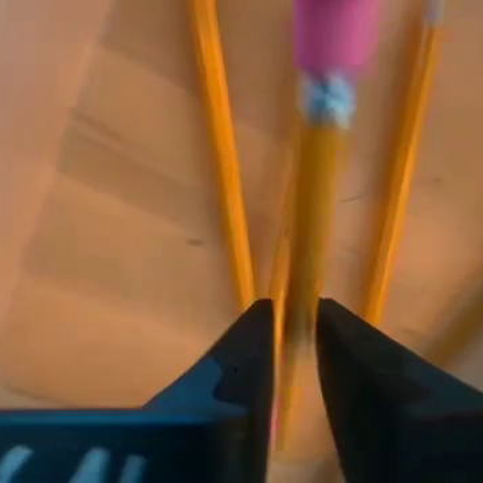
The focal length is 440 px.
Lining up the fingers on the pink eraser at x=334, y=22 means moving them 11 mm to the right and 71 mm up.
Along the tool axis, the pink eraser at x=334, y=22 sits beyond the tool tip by 43 mm.
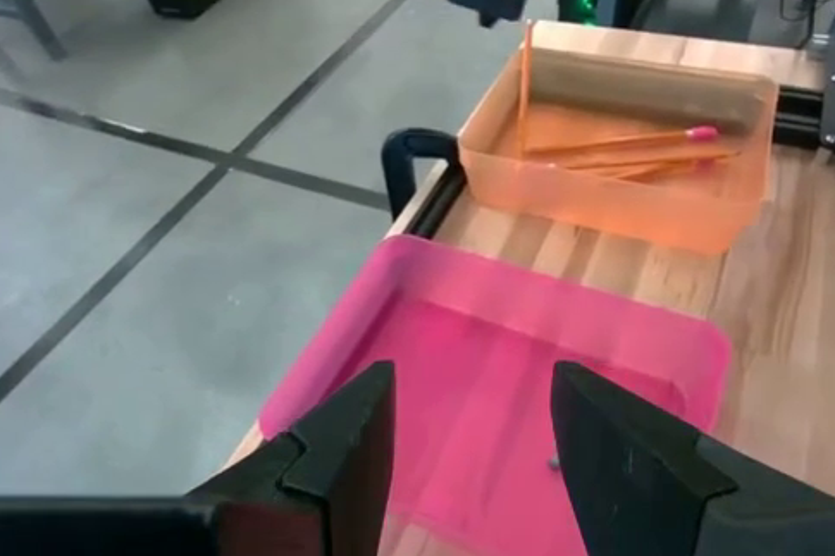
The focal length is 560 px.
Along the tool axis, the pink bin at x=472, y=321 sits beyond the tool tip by 328 mm.
